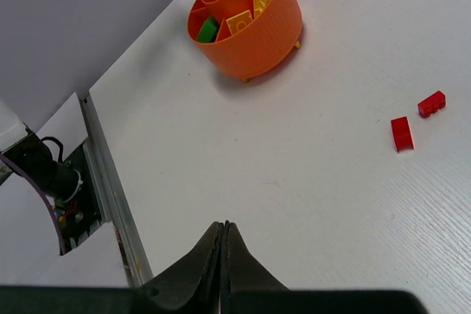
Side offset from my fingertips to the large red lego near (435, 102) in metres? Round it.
Right by 0.20 m
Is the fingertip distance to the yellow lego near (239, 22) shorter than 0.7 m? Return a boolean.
True
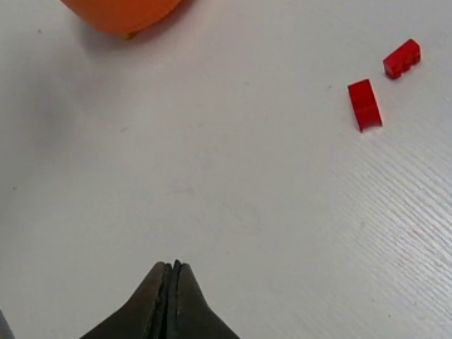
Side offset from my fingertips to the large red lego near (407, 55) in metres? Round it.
Right by 0.15 m
